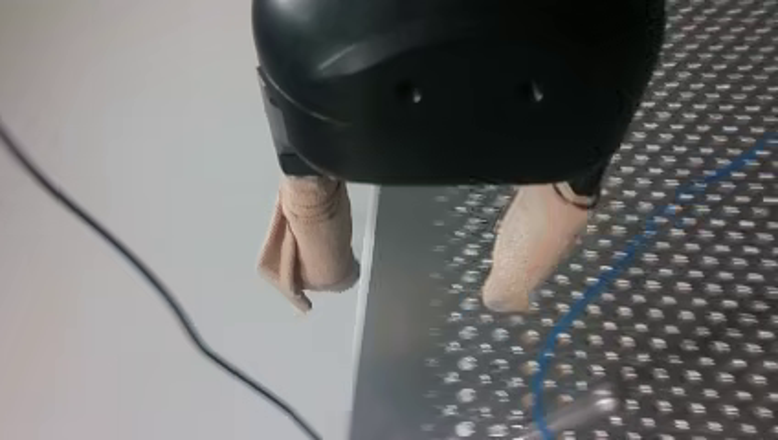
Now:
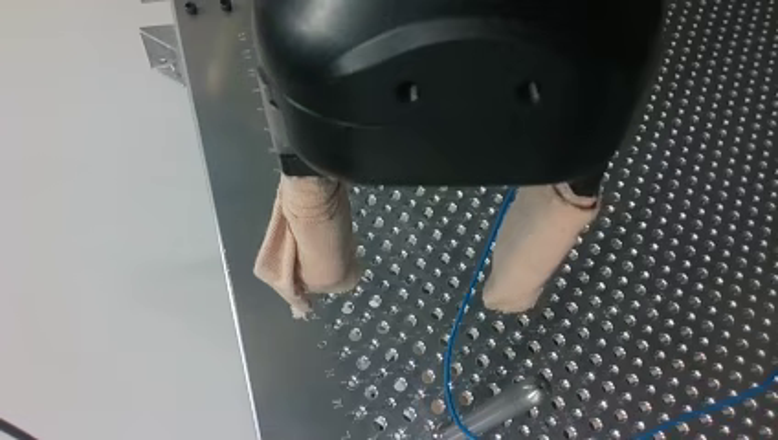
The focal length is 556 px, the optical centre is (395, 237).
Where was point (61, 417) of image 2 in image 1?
[209, 295]
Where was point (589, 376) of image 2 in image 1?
[719, 428]
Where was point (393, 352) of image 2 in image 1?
[504, 332]
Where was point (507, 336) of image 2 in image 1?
[634, 355]
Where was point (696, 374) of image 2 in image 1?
out of view
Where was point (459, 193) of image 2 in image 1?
[627, 193]
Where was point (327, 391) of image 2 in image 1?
[429, 347]
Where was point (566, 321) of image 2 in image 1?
[710, 361]
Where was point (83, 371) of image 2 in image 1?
[236, 264]
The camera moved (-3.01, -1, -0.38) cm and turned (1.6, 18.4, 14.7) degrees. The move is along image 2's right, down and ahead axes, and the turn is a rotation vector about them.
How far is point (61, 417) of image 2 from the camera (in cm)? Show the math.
Match in image 1: (209, 295)
Lens distortion: small
Without the rotation = (209, 295) rotated by (-1.6, -18.4, -14.7) degrees = (7, 402)
Shift in x = 7 - 61 = -54 px
Pixels from centre = 7 - 395 = -388 px
Depth = (focal length * move right - pixels from centre * move ahead) / shift = (556 * (-3.01) - (-388) * (-0.38)) / (-54) = (-1673.56 - 147.44) / (-54) = -1821 / (-54) = 33.7 cm
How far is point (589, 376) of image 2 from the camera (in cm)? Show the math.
Match in image 1: (719, 428)
Lens distortion: small
Without the rotation = (719, 428) rotated by (-1.6, -18.4, -14.7) degrees = (548, 363)
Shift in x = 548 - 589 = -41 px
Pixels from centre = 548 - 395 = 153 px
Depth = (focal length * move right - pixels from centre * move ahead) / shift = (556 * (-3.01) - 153 * (-0.38)) / (-41) = (-1673.56 - (-58.14)) / (-41) = -1615.42 / (-41) = 39.4 cm
